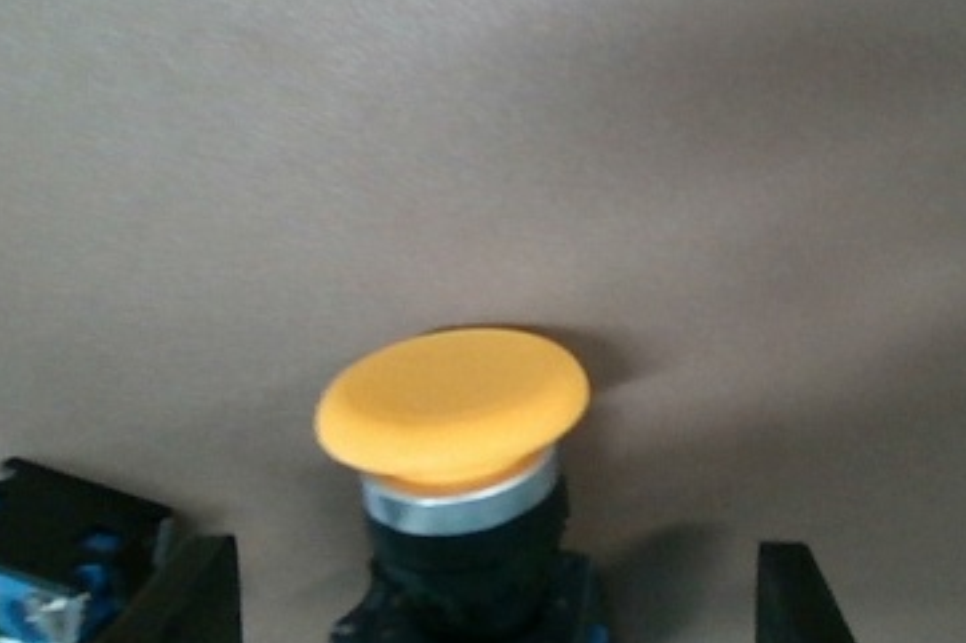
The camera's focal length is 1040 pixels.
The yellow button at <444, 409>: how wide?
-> 1.5 inches.
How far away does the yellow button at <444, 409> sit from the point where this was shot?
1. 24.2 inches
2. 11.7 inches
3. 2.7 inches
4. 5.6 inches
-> 4
